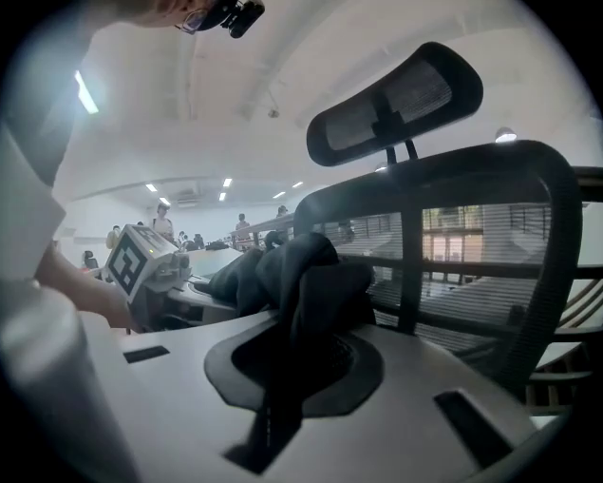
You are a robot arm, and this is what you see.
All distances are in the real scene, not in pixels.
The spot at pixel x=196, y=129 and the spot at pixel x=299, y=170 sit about 2.8 metres from each other.
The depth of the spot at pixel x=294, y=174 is 3.9 metres.
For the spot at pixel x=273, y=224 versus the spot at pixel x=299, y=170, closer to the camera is the spot at pixel x=273, y=224.
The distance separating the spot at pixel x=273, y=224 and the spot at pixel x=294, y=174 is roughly 3.3 metres.
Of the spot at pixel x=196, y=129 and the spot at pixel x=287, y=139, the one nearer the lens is the spot at pixel x=196, y=129.
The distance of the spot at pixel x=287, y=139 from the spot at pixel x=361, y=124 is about 4.1 metres.
